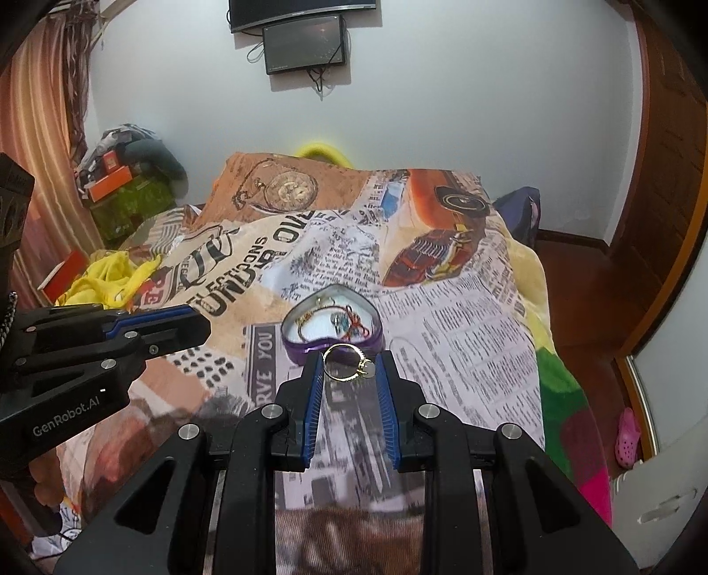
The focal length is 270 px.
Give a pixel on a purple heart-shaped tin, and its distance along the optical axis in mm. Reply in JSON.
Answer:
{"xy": [300, 346], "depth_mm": 250}

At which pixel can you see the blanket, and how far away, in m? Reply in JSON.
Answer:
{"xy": [464, 336], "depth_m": 0.268}

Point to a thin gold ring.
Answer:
(340, 369)

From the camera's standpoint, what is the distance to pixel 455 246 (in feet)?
1.386

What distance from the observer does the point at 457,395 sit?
0.215m

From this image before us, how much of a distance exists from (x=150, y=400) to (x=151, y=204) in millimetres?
1629

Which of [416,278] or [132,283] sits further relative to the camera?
[132,283]

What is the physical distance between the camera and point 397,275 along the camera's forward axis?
14.43 inches

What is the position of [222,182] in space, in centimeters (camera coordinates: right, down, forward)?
(-33.8, -30.2, 65.7)

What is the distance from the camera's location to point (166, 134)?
1.228 metres

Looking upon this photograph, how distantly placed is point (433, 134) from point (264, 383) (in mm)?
1374

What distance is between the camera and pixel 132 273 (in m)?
0.586

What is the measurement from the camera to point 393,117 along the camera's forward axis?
1.135 m

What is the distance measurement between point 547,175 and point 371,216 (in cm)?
136.8

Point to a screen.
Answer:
(305, 44)

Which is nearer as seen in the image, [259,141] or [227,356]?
[227,356]

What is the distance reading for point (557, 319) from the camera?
989 mm

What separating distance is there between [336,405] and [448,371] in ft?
0.358

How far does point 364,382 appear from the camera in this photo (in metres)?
0.237

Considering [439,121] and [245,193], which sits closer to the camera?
[245,193]

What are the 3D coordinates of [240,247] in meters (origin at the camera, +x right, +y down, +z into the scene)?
(-0.171, -0.072, 0.416)
